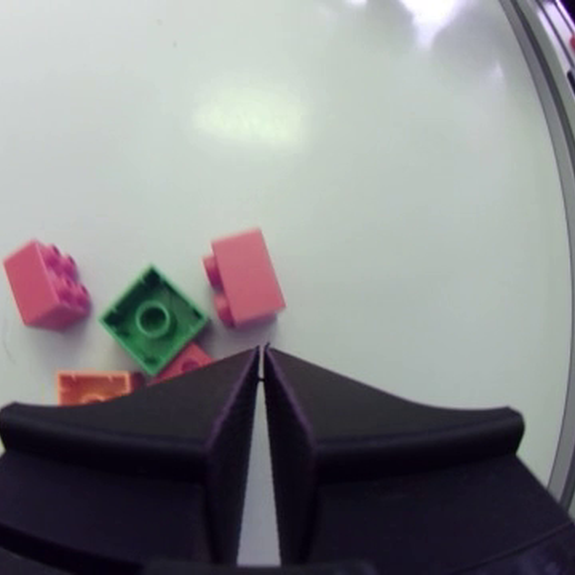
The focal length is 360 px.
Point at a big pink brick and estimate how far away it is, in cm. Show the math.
Pixel: (237, 265)
Edge pixels: (227, 236), (255, 320)
Span in pixels = √((255 - 227)² + (320 - 236)²) = 89 px
Real span ≈ 3.2 cm
Distance from the camera = focal length × real span / span in pixels = 360 × 3.2 / 89 = 12.9 cm
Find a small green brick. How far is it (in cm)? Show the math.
Pixel: (152, 320)
Edge pixels: (124, 292), (181, 348)
Span in pixels = √((181 - 124)² + (348 - 292)²) = 80 px
Real span ≈ 3.1 cm
Distance from the camera = focal length × real span / span in pixels = 360 × 3.1 / 80 = 13.9 cm
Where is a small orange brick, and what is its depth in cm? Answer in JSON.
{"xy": [85, 385], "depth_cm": 12.6}
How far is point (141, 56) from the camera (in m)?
0.193
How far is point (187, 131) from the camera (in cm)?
17.9
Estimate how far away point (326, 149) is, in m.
0.180
